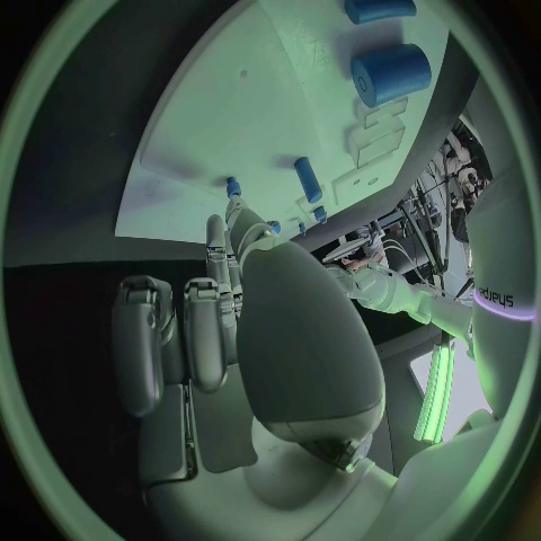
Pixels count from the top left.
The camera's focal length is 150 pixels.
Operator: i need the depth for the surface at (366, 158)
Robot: It's about 14.5 cm away.
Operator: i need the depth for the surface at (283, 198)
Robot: It's about 21.6 cm away.
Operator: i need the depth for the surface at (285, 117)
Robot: It's about 9.5 cm away.
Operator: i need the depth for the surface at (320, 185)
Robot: It's about 21.4 cm away.
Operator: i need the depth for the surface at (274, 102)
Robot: It's about 8.1 cm away.
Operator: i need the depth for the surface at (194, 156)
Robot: It's about 9.7 cm away.
